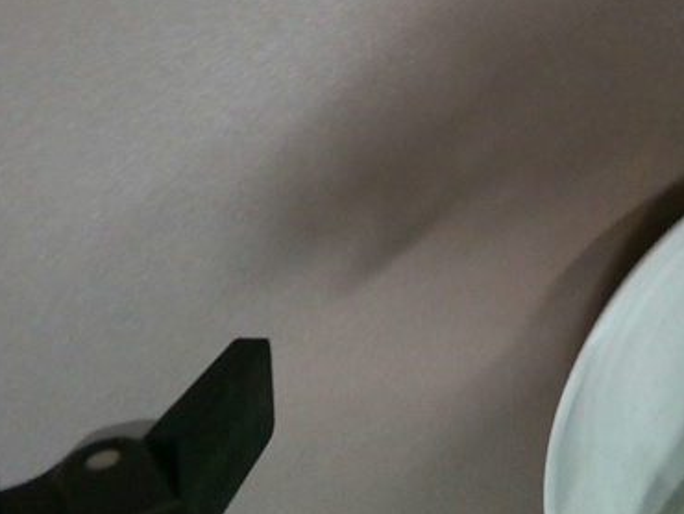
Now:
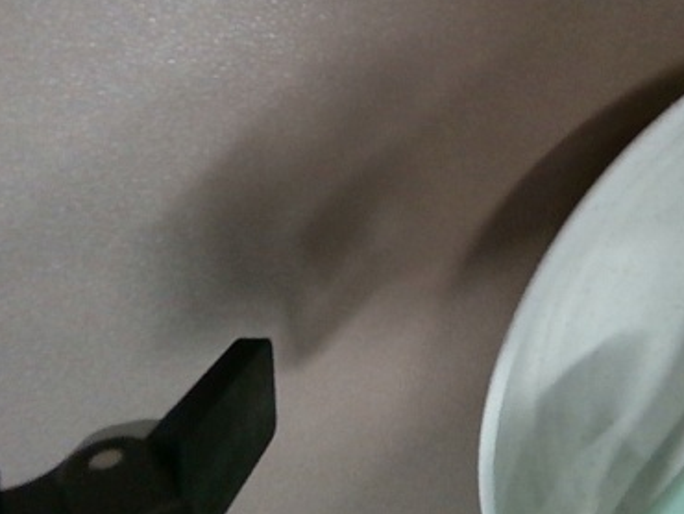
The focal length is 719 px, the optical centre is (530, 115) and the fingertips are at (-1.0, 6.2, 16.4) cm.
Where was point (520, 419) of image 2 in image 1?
[575, 448]
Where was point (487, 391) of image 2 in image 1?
[553, 419]
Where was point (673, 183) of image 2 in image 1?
out of view
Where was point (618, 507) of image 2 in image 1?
out of view
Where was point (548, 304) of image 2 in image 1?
[599, 354]
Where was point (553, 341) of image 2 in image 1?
[602, 384]
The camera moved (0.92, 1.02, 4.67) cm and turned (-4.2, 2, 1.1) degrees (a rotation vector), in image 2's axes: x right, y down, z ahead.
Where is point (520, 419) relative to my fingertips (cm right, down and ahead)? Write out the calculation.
In image 1: (575, 448)
Lens distortion: small
With the camera's turn undone = (575, 448) rotated by (4.2, -2, -1.1) degrees = (555, 385)
Shift in x = 555 - 520 = 35 px
Pixels from centre = 555 - 530 = 25 px
Depth = (focal length × move right - pixels from centre × move ahead) / shift = (719 × 0.92 - 25 × 4.67) / 35 = (661.48 - 116.75) / 35 = 544.73 / 35 = 15.6 cm
Right of the camera = (x - centre x) × depth / focal length = (520 - 530) × 15.6 / 719 = -0.2 cm
Down from the camera = (y - centre y) × depth / focal length = (419 - 115) × 15.6 / 719 = 6.6 cm
Offset = (right, down, depth) - fingertips = (-0.2, 6.6, 15.6) - (-1.0, 6.2, 16.4) = (0.8, 0.4, -0.8) cm
Would closing now pinch that exact spot? yes
